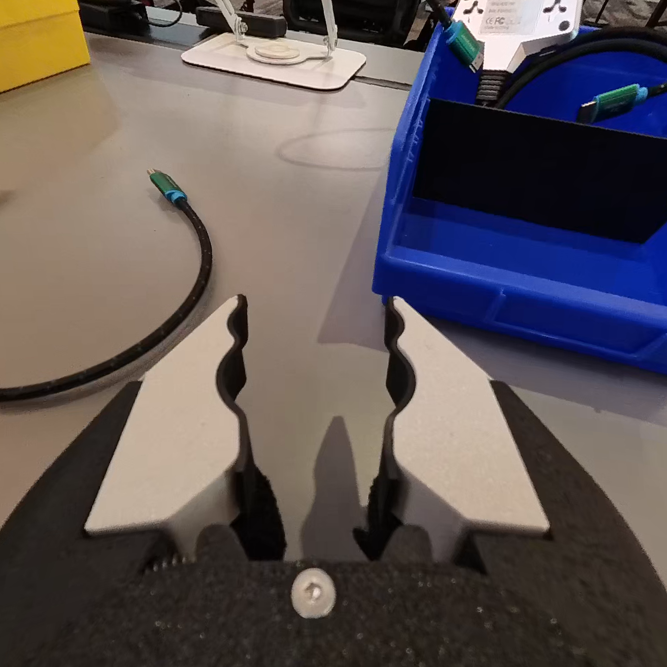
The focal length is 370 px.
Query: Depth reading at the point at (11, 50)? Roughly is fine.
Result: Its depth is about 376 mm.
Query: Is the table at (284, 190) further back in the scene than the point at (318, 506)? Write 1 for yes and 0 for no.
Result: 1
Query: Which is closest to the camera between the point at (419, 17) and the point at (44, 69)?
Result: It's the point at (44, 69).
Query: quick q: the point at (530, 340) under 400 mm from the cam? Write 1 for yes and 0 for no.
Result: 1
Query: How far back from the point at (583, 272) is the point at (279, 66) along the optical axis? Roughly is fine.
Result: Approximately 224 mm.
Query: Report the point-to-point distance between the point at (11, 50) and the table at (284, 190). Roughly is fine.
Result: About 343 mm, straight-line.
